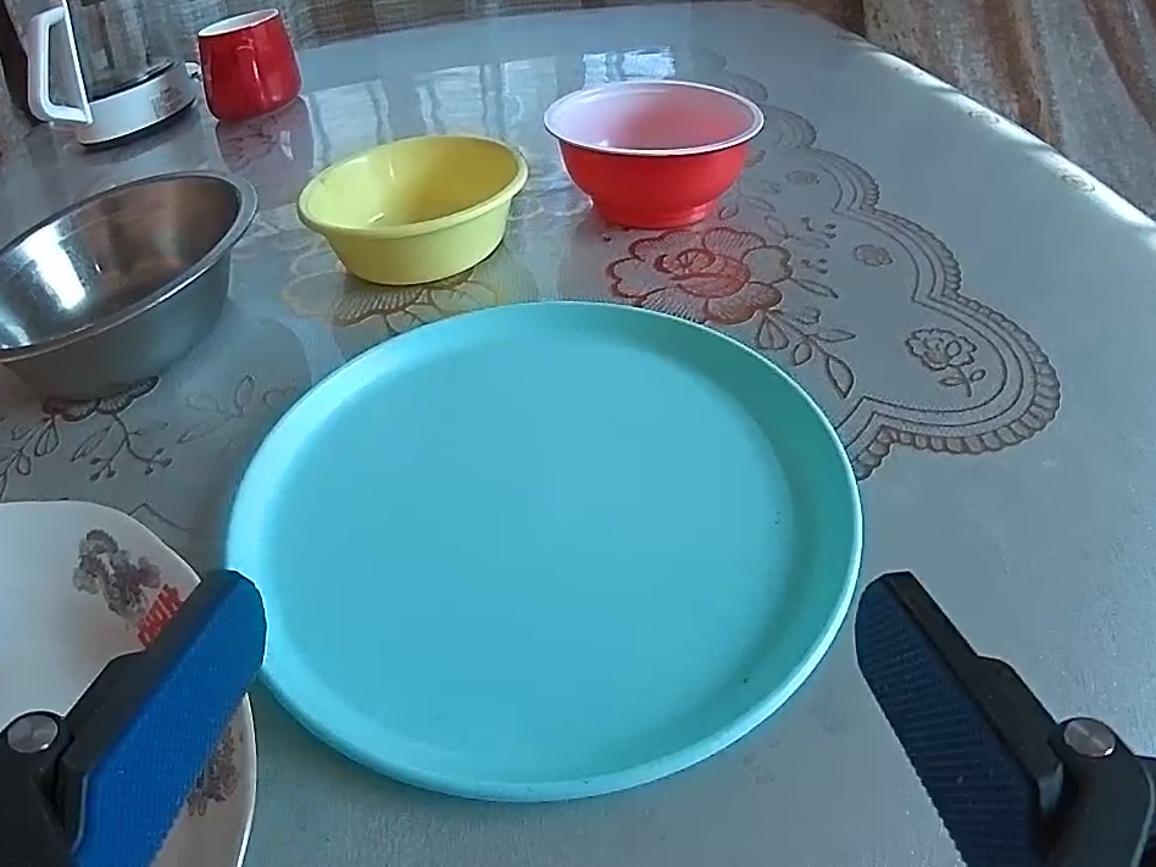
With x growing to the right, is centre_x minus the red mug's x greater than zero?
yes
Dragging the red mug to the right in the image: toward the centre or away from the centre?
toward the centre
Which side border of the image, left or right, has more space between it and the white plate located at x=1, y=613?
right
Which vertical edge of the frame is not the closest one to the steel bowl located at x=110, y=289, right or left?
right
